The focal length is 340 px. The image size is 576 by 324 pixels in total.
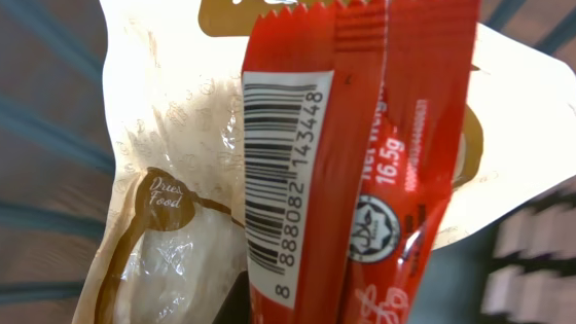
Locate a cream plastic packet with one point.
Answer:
[159, 191]

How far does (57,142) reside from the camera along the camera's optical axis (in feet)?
0.500

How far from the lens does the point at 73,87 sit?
15.1 centimetres

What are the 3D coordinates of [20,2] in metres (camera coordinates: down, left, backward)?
(-0.056, 0.094, -0.120)

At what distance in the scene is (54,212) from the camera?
16.3 centimetres

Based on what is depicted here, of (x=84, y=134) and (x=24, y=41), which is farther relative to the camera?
(x=84, y=134)

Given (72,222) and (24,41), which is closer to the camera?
(24,41)

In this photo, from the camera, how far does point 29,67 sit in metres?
0.131

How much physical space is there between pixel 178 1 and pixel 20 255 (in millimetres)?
134

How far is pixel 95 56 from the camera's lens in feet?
0.515

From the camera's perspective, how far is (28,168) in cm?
14.3

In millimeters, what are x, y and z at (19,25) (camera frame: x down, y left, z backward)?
(-49, 96, -122)

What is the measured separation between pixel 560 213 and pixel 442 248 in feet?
0.223

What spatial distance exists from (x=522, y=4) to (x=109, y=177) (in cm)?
24.2

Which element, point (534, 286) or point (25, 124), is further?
point (534, 286)

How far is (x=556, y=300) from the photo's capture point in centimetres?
15.5

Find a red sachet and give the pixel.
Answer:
[360, 162]

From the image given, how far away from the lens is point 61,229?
170mm

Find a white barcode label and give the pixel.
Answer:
[285, 181]
